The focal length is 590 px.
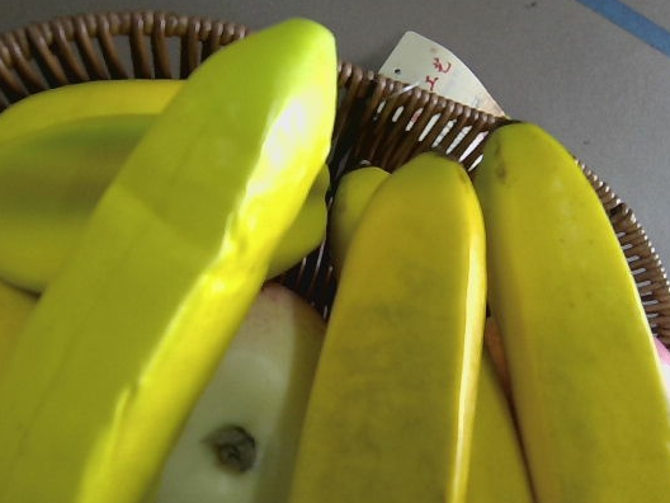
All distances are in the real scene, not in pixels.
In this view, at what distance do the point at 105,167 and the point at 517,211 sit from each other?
0.107 m

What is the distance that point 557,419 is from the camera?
145 millimetres

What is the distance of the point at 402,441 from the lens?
122mm

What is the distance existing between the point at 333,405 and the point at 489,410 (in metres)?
0.045

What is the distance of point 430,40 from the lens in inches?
9.54

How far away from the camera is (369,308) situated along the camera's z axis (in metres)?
0.136

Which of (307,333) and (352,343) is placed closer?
(352,343)

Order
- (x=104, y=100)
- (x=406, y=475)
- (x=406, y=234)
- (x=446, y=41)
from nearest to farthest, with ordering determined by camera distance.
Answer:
(x=406, y=475), (x=406, y=234), (x=104, y=100), (x=446, y=41)

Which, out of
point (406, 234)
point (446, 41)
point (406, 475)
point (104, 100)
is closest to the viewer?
point (406, 475)

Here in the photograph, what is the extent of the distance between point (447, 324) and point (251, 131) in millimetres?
59

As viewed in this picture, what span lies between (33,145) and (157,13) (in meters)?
0.056

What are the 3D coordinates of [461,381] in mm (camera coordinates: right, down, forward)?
(27, 28, 127)

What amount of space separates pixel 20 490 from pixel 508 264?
125mm

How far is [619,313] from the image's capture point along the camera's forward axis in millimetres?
152

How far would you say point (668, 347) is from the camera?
23.3cm

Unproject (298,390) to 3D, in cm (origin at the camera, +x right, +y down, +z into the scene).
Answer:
(-0.9, 3.6, 15.3)

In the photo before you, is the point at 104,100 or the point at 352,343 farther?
the point at 104,100

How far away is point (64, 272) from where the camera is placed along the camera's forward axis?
0.121m

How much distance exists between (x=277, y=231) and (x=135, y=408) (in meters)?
0.047

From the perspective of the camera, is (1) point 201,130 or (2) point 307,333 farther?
(2) point 307,333

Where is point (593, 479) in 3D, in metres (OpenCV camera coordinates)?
(0.061, 0.054, 0.139)

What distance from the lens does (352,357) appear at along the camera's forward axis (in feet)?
0.435

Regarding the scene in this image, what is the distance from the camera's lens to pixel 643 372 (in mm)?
148
